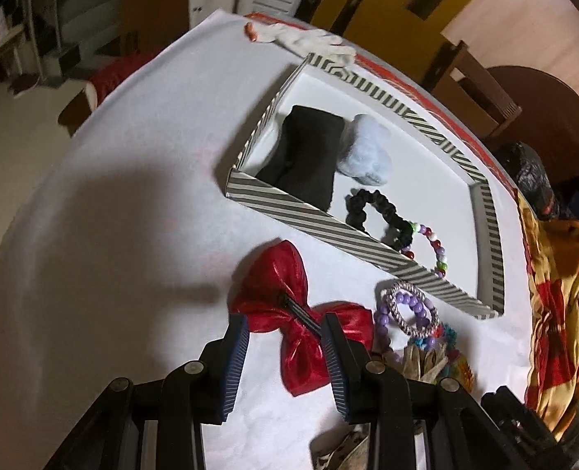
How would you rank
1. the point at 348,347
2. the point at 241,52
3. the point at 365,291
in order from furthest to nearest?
the point at 241,52
the point at 365,291
the point at 348,347

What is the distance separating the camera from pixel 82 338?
0.11 m

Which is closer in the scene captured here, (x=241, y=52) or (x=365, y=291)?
(x=365, y=291)

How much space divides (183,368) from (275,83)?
0.29 meters

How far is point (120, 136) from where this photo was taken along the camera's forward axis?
0.17m

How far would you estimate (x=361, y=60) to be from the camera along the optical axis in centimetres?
38.6

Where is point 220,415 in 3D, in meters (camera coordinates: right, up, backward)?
(-0.021, -0.053, -0.059)

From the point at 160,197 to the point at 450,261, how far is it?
0.30 m

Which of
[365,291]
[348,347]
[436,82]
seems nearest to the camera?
[348,347]

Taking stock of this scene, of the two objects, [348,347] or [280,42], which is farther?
[280,42]

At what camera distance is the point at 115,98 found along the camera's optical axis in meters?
0.19

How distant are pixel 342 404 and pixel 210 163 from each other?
0.18 meters

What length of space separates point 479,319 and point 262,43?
476mm

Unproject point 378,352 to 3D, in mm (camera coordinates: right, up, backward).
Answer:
(71, -92, -176)

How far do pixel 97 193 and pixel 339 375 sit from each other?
0.20m

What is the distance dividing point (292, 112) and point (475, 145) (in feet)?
1.70

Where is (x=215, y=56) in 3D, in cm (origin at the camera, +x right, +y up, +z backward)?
(-9.1, 22.9, -25.2)

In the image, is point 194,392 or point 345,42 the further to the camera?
point 345,42

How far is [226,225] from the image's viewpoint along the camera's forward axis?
0.576 feet

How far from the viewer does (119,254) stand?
142 mm

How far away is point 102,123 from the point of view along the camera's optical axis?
0.558 feet

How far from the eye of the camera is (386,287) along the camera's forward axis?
0.20m

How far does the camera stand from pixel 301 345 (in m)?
0.15
